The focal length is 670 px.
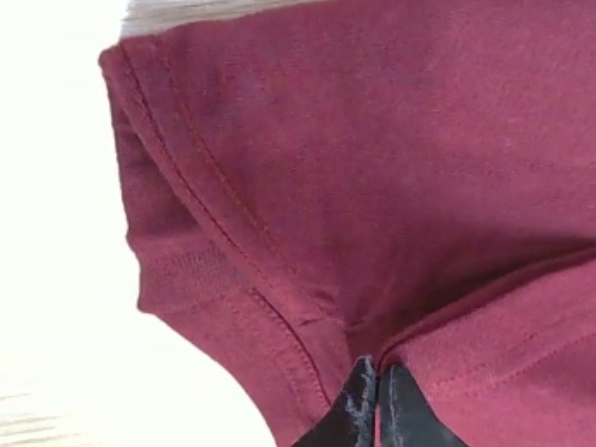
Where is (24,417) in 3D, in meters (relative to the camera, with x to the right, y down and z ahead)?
(-0.084, 0.061, 0.218)

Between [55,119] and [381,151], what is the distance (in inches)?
2.84

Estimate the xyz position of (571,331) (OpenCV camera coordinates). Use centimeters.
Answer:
(7.5, 2.9, 17.5)

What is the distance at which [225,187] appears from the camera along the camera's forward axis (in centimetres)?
15.0

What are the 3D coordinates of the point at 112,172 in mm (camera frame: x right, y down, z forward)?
(-43, -12, 167)

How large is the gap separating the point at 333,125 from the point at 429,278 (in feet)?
0.171

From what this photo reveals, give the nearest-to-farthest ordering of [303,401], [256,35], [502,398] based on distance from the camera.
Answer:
[256,35]
[502,398]
[303,401]

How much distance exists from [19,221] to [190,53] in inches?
2.73

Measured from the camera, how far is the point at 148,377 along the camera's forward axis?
0.683 ft

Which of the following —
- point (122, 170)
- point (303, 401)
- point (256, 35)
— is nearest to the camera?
point (256, 35)

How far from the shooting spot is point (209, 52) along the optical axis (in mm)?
136

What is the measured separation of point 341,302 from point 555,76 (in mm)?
76

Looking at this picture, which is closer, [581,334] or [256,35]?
[256,35]

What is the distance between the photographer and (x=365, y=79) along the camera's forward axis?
0.143 meters

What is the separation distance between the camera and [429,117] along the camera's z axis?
0.494 ft

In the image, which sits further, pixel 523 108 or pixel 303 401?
pixel 303 401

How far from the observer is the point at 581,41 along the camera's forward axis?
0.453 feet

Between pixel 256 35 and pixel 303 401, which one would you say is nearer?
pixel 256 35

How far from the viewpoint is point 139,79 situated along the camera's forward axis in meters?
0.136

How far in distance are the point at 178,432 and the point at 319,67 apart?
5.43 inches

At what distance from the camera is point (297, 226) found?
16.2cm

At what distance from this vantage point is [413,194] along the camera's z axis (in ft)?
0.536
